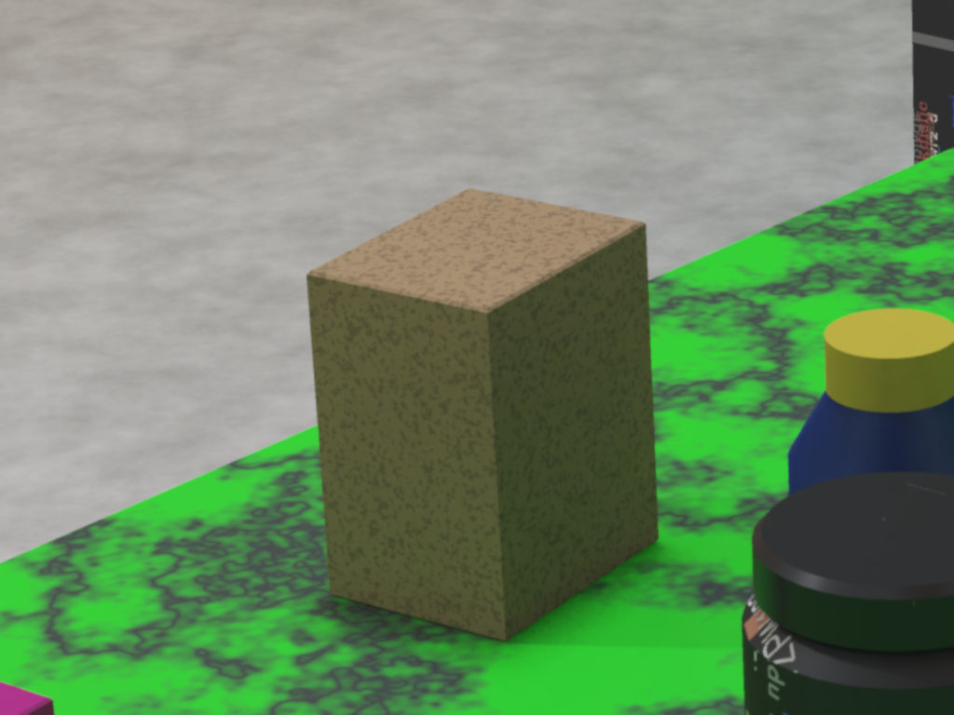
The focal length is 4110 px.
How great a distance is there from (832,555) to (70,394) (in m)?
2.08

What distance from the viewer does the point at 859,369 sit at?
0.92 m

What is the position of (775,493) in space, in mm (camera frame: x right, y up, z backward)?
(79, -36, -1084)

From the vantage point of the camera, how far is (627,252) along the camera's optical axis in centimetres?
102.2

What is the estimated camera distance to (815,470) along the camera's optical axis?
0.92 metres

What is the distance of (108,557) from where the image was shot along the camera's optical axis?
1070 mm

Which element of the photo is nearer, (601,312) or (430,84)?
(601,312)

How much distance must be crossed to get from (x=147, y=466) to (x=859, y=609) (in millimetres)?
1957

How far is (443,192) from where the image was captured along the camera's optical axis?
126.05 inches

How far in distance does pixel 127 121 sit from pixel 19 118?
0.10 meters

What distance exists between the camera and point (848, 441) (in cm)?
91.9

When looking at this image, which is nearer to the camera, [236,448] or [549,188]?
[236,448]

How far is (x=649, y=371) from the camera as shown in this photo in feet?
3.42

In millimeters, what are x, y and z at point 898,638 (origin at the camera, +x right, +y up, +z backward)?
(82, -55, -800)

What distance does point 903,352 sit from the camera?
0.91 metres

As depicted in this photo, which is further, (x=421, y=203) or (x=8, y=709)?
(x=421, y=203)

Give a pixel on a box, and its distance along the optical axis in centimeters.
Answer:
(484, 410), 98.8 centimeters

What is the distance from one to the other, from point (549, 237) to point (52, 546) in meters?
0.16
